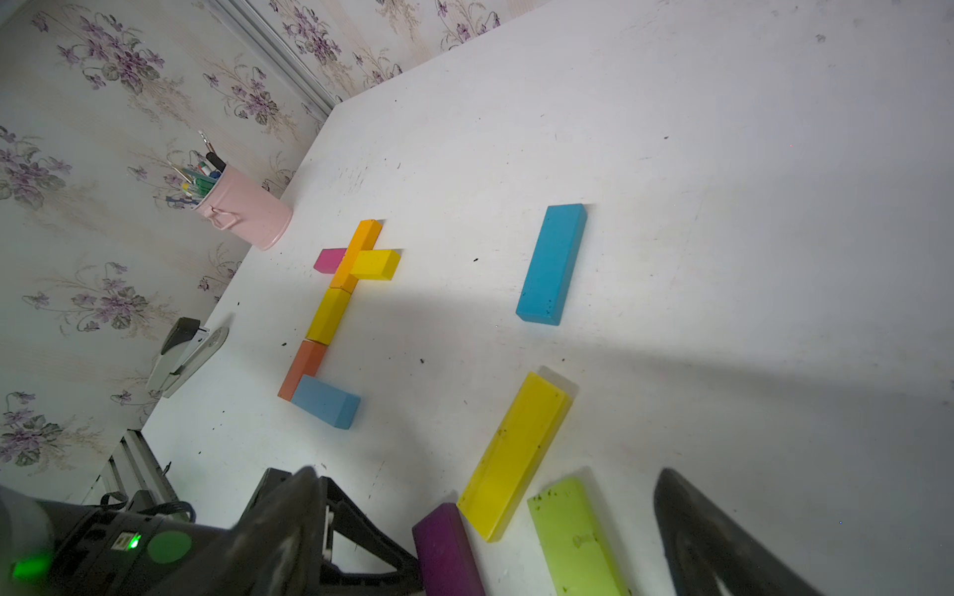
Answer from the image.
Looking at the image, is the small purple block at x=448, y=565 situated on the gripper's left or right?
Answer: left
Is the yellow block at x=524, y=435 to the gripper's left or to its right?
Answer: right
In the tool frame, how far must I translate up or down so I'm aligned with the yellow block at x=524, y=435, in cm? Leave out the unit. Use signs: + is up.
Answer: -7.4
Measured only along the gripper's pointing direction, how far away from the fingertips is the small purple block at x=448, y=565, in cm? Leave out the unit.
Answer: 4.6
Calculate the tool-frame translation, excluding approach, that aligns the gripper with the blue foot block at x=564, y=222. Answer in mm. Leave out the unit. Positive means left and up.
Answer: (-64, 21)
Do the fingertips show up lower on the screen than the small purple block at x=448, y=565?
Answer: no
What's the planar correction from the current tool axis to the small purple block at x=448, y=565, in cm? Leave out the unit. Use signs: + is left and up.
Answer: (1.8, -13.1)
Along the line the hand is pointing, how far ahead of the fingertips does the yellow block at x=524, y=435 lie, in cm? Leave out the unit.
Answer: 8.4
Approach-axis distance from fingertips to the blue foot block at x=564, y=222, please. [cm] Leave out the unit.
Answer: 19.1
